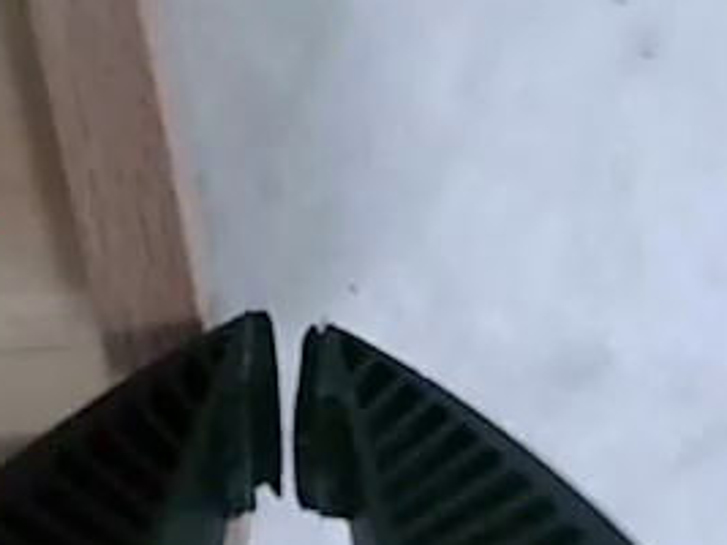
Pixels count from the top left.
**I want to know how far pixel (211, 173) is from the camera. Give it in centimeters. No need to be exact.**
13

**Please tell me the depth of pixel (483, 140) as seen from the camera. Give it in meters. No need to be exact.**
0.13

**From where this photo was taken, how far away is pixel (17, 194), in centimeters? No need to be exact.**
13

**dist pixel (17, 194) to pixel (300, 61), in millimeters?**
34

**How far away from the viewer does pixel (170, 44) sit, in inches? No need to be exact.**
5

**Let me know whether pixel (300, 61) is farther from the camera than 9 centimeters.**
yes

